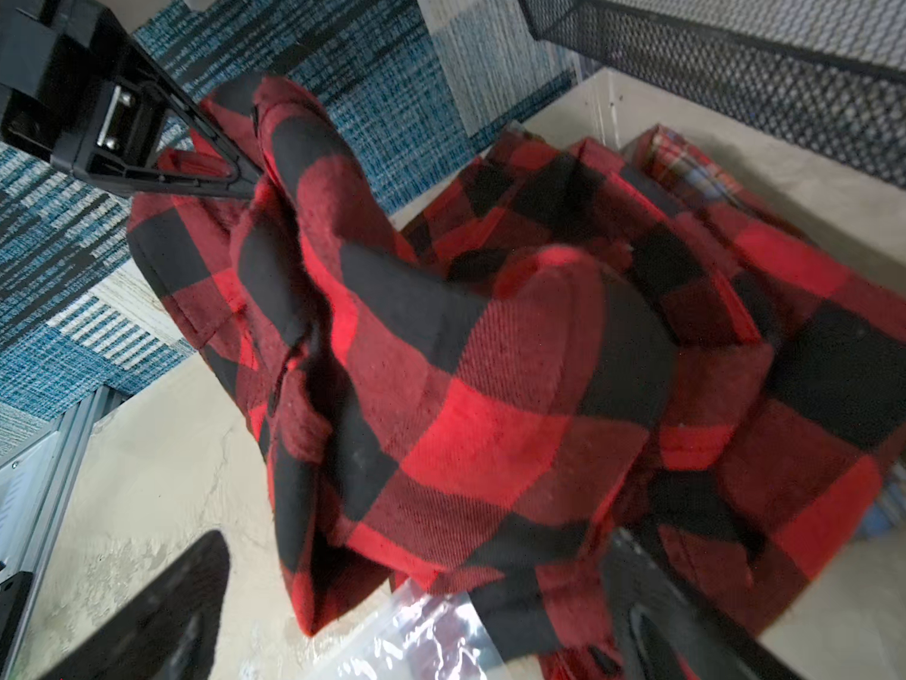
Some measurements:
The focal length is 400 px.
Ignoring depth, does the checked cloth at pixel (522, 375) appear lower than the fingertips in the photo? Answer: No
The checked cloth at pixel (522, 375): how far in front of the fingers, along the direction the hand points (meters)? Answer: 0.024 meters
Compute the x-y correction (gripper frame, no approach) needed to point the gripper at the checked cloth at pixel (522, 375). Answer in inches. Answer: Right by 1.0 inches / up by 1.3 inches
